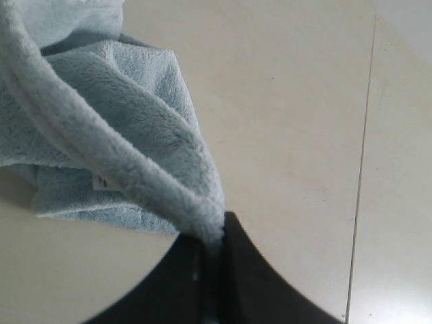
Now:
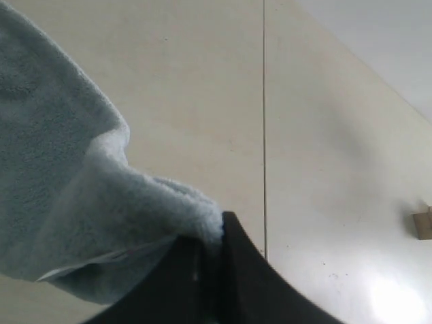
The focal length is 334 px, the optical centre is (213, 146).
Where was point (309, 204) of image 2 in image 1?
[399, 270]
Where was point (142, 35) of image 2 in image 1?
[251, 73]
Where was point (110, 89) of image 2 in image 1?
[216, 126]
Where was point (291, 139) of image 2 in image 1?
[386, 194]
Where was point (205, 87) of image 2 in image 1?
[304, 130]
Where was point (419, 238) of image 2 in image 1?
out of view
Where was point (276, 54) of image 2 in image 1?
[380, 98]
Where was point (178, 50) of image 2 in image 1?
[283, 89]
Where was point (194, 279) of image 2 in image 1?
on the gripper
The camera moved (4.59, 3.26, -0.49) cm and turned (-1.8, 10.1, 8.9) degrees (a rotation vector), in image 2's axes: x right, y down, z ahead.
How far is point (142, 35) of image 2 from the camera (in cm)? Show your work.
Same point in image 1: (251, 73)
Lens distortion: small
Without the rotation = (251, 73) rotated by (1.8, -10.1, -8.9) degrees = (180, 62)
Shift in x = 180 - 142 = 38 px
Pixels from centre = 180 - 213 = -33 px
Depth = (focal length * move right - pixels from centre * move ahead) / shift = (334 * 4.59 - (-33) * (-0.49)) / 38 = (1533.06 - 16.17) / 38 = 1516.89 / 38 = 39.9 cm
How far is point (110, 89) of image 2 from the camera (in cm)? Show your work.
Same point in image 1: (216, 126)
Lens distortion: small
Without the rotation = (216, 126) rotated by (1.8, -10.1, -8.9) degrees = (153, 119)
Shift in x = 153 - 110 = 43 px
Pixels from centre = 153 - 213 = -60 px
Depth = (focal length * move right - pixels from centre * move ahead) / shift = (334 * 4.59 - (-60) * (-0.49)) / 43 = (1533.06 - 29.4) / 43 = 1503.66 / 43 = 35.0 cm
